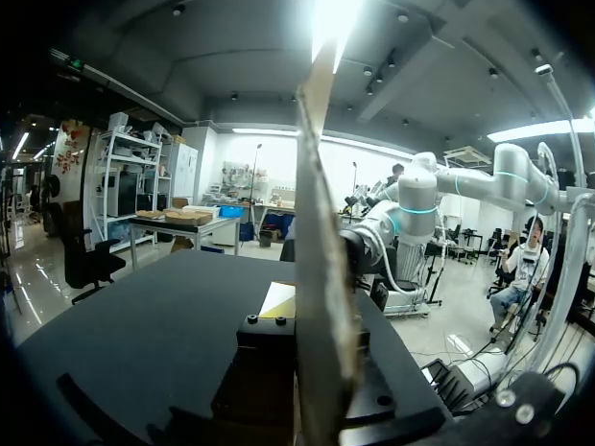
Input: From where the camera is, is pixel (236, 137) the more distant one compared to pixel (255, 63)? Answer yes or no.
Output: Yes.
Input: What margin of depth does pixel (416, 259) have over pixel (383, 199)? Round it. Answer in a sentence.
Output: The depth gap between pixel (383, 199) and the farther pixel (416, 259) is 0.4 metres.
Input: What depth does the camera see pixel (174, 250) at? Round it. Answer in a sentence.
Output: The distance from the camera to pixel (174, 250) is 1.8 metres.
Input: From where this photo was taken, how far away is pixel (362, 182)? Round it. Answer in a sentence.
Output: Pixel (362, 182) has a depth from the camera of 4.9 metres.
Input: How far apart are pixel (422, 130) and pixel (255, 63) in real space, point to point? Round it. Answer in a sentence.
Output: The distance separating pixel (422, 130) and pixel (255, 63) is roughly 4.3 metres.
